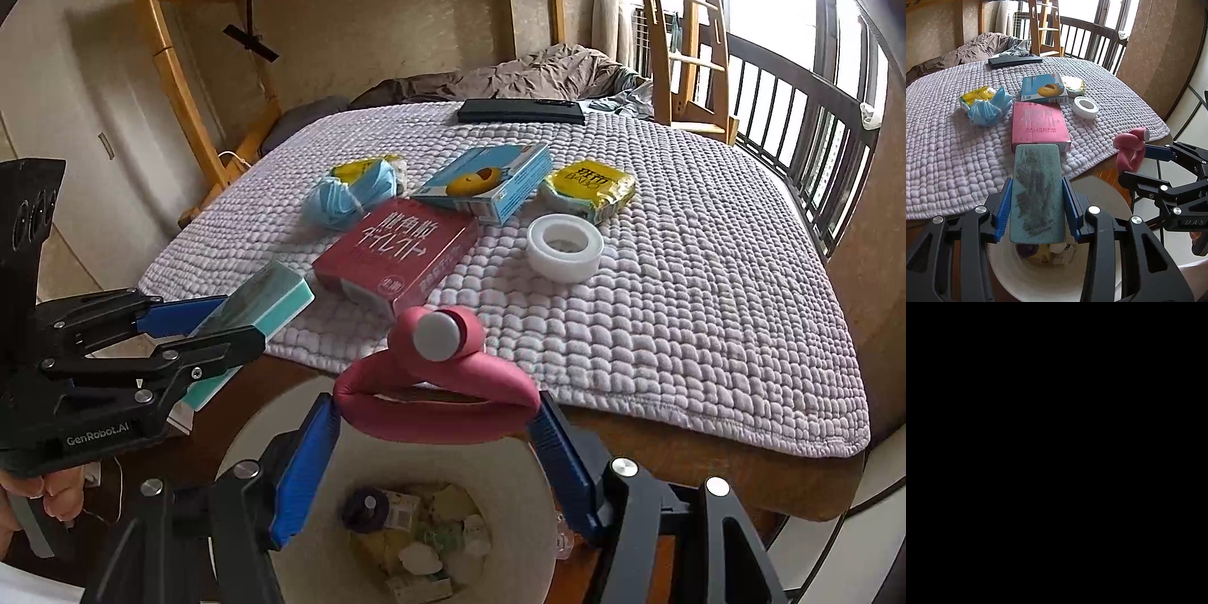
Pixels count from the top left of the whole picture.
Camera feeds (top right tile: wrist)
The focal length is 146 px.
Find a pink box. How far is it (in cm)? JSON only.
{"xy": [1040, 124], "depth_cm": 19.7}
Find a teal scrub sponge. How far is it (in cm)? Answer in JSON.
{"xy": [1037, 193], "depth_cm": 10.6}
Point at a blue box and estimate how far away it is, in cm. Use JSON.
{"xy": [1043, 88], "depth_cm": 24.0}
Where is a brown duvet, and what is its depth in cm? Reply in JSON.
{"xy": [980, 47], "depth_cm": 151.1}
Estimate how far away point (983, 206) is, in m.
0.08
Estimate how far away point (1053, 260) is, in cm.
33.3
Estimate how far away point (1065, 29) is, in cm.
165.6
